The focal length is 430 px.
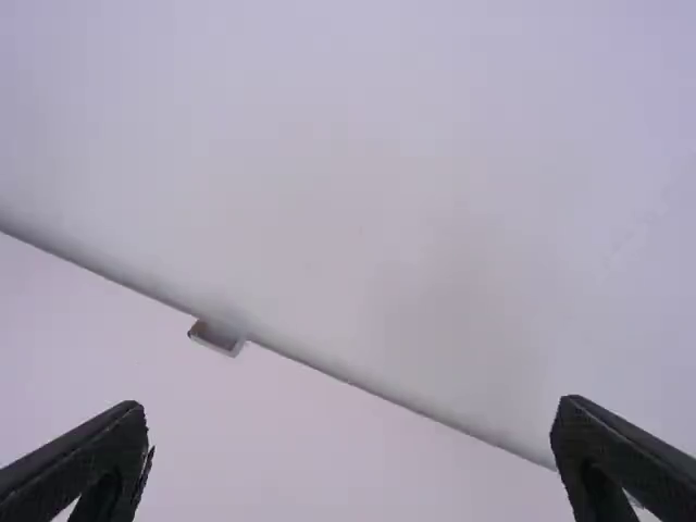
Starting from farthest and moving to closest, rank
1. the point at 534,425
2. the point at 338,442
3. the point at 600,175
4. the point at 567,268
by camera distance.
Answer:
the point at 534,425
the point at 338,442
the point at 567,268
the point at 600,175

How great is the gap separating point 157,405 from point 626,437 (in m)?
0.456

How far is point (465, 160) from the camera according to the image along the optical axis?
351 millimetres

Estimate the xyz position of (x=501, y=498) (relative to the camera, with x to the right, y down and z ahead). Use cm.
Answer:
(16.9, 25.8, 46.8)

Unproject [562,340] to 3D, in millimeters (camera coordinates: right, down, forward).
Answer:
(212, 74, 421)

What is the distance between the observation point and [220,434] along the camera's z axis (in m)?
0.434

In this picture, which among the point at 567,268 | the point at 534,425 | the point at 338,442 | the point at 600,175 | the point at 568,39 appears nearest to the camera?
the point at 568,39

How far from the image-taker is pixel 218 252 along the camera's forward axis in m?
0.490

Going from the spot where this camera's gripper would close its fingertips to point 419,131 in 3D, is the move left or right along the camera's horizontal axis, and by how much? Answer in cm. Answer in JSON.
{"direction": "right", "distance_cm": 5.6}

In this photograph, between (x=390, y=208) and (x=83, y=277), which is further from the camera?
(x=83, y=277)

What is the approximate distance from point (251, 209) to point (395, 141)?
6.64 inches

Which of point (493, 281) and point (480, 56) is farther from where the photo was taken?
point (493, 281)

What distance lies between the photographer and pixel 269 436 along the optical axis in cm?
44.8

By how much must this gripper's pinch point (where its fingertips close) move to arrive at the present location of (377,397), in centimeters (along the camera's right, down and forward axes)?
(3.4, 12.5, 42.5)

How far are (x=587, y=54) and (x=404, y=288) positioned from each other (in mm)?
250

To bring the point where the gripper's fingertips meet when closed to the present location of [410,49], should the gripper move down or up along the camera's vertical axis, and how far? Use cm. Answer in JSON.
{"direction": "up", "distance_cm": 19.7}

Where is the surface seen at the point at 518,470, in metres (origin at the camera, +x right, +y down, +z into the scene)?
(0.199, 0.242, 0.500)

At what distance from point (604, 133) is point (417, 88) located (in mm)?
143

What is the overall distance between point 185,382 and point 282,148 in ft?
0.896

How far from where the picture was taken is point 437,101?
33.3 cm

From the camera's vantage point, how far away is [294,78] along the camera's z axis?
35.4cm

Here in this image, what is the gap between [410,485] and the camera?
451 mm

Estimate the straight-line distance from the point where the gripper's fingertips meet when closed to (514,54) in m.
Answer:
0.302

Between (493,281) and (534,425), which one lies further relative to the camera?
(534,425)

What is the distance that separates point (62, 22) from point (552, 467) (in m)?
0.705

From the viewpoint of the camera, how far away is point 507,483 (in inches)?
19.02

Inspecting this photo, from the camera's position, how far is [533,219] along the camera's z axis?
14.28 inches
